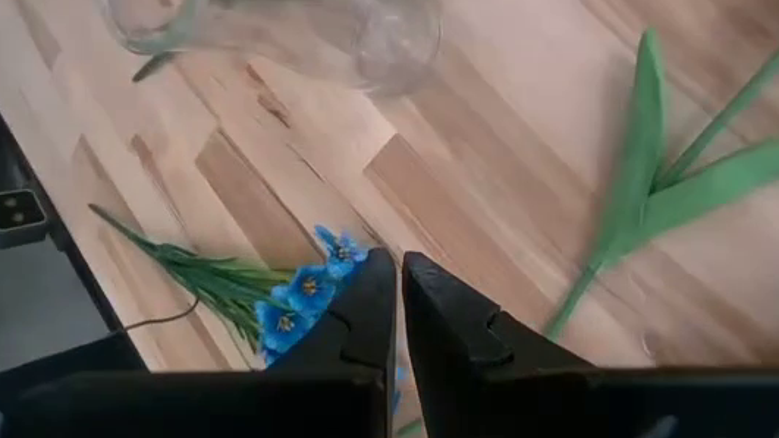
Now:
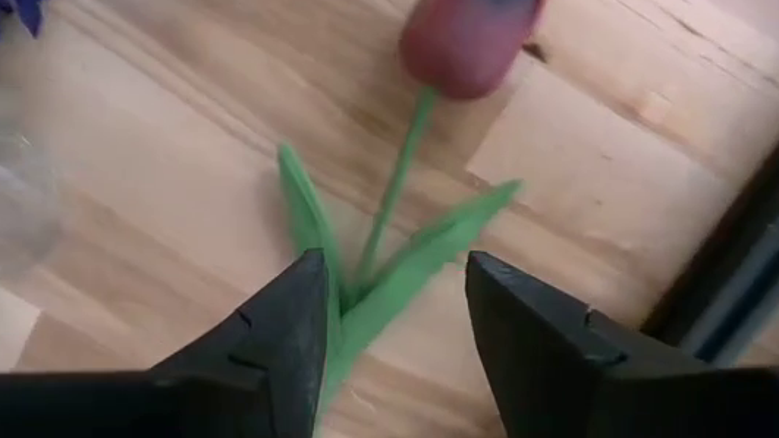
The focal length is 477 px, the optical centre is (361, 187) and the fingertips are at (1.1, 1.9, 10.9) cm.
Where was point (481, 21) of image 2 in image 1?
out of view
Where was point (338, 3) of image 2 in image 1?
out of view
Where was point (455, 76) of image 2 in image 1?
out of view
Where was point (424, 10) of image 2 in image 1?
out of view
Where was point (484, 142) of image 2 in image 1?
out of view
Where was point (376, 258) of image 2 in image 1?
[699, 156]
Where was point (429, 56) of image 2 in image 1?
out of view
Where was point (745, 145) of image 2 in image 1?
out of view
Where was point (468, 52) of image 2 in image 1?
out of view
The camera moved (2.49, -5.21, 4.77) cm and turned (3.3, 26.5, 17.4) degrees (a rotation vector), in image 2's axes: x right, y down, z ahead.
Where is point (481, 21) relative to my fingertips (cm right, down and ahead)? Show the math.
Match in image 1: out of view, so can't triangulate
Depth by eye ≈ 13.6 cm
Right of the camera = (x - centre x) · depth / focal length = (481 - 361) · 13.6 / 477 = 3.4 cm
Down from the camera = (y - centre y) · depth / focal length = (21 - 187) · 13.6 / 477 = -4.7 cm
Offset = (right, down, depth) - fingertips = (3.4, -4.7, 13.6) - (1.1, 1.9, 10.9) = (2.3, -6.6, 2.7) cm
Between the fingers? no
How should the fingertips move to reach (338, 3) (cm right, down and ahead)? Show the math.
Match in image 1: out of view, so can't triangulate
Depth by eye ≈ 16.6 cm
Right of the camera = (x - centre x) · depth / focal length = (338 - 361) · 16.6 / 477 = -0.8 cm
Down from the camera = (y - centre y) · depth / focal length = (3 - 187) · 16.6 / 477 = -6.4 cm
Offset = (right, down, depth) - fingertips = (-0.8, -6.4, 16.6) - (1.1, 1.9, 10.9) = (-1.9, -8.3, 5.7) cm
Between the fingers? no
